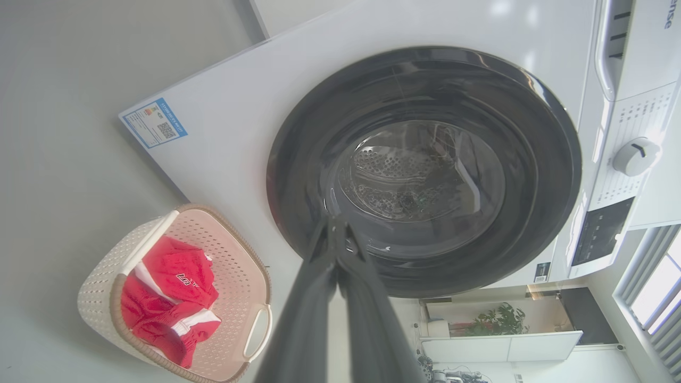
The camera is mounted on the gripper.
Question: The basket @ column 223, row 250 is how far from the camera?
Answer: 0.547 m

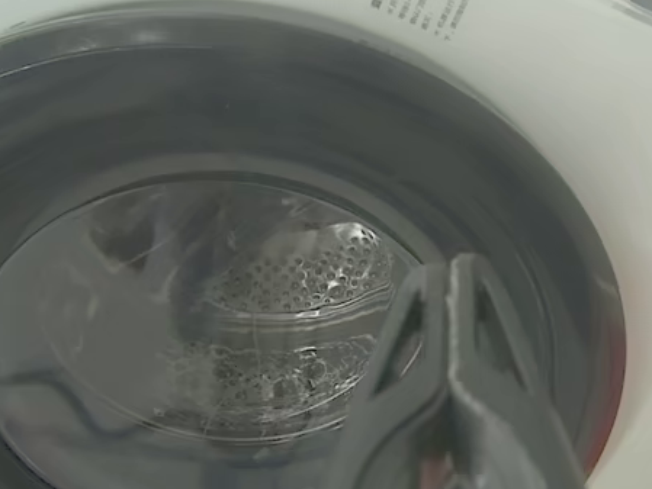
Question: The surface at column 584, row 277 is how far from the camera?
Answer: 0.386 m

